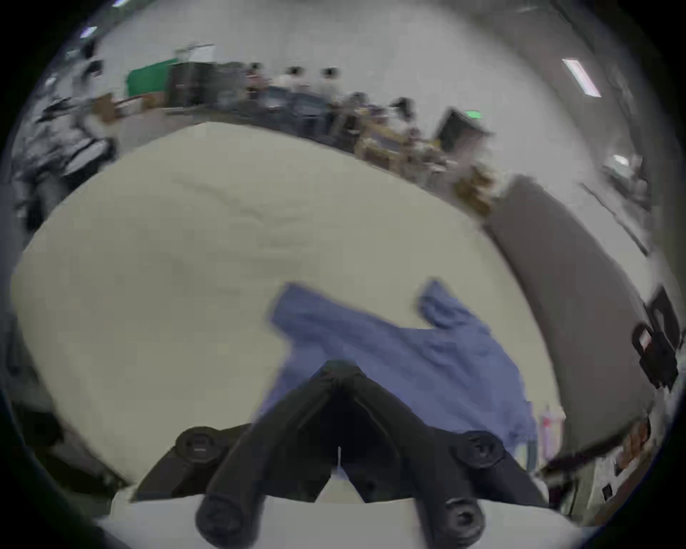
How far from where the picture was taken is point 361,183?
0.80 metres

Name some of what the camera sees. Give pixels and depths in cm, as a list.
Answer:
- shirt (408,357): 32.3 cm

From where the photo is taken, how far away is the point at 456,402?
0.936 ft

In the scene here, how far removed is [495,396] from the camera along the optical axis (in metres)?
0.31

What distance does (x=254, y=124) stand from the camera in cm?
287.1

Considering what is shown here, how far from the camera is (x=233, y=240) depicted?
365 millimetres

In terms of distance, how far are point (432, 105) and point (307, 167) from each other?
5.57 m

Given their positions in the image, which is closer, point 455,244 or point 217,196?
point 217,196

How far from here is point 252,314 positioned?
28.7cm

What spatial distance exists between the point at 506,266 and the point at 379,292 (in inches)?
34.96

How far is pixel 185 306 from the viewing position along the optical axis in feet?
0.82

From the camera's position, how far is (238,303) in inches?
11.38

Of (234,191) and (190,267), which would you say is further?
(234,191)

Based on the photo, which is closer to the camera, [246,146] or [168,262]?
[168,262]

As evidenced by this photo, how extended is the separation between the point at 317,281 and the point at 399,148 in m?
2.65

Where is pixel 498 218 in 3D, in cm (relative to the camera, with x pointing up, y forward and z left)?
(39.1, 109.4, -106.7)

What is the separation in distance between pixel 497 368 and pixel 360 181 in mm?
822

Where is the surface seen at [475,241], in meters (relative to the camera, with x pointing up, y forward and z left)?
(0.167, 0.855, -0.645)
